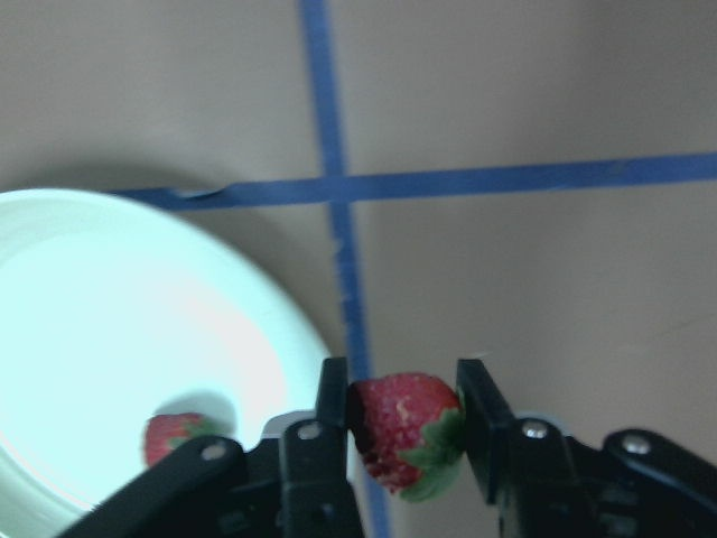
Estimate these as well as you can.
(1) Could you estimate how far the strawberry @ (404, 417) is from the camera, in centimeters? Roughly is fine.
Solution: Roughly 14 centimeters from the viewpoint.
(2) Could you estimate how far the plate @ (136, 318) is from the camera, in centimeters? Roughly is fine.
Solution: Roughly 22 centimeters from the viewpoint.
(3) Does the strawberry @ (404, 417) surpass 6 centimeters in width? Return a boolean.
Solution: false
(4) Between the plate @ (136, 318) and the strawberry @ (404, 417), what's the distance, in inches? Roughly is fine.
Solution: ~5 inches
